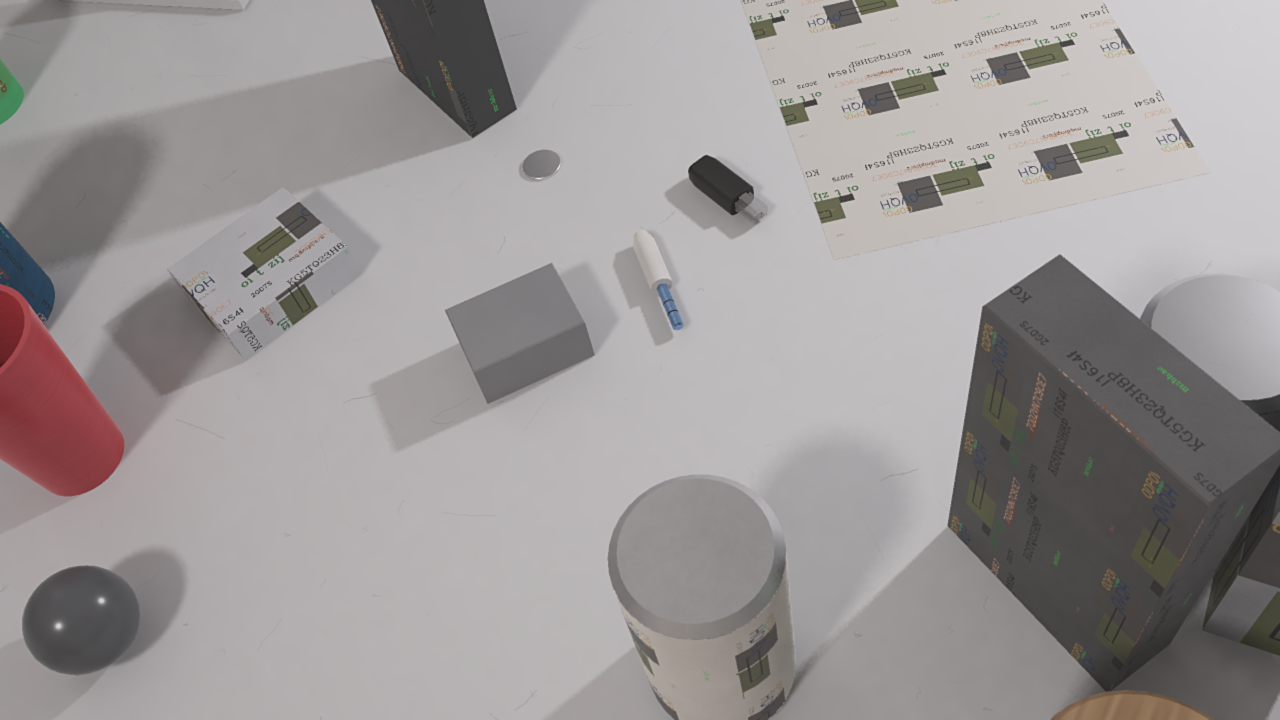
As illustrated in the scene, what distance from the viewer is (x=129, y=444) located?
2.153 ft

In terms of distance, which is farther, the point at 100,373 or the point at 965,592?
the point at 100,373

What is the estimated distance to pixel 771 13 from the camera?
77.8 cm

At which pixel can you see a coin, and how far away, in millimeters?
(541, 164), 728 millimeters

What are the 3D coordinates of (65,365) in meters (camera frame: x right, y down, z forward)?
(-0.284, 0.003, 0.597)

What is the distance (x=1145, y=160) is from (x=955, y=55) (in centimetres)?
13.3

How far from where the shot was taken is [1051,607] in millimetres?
512

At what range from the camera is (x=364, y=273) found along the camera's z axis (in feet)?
2.303

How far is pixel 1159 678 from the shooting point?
1.680 ft

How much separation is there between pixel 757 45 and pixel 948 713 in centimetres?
43.2

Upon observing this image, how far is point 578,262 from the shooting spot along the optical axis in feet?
2.245

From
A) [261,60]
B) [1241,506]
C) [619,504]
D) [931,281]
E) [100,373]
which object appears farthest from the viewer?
[261,60]

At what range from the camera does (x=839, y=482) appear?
1.917 feet

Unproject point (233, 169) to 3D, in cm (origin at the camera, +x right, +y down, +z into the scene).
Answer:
(-25.8, -12.1, 76.6)

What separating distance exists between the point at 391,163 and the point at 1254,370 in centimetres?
50.2

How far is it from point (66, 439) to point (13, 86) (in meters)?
0.345

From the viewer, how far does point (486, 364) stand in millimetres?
614

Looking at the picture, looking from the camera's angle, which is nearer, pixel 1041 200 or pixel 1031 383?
pixel 1031 383

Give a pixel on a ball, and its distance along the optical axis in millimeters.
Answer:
(81, 620), 548 millimeters
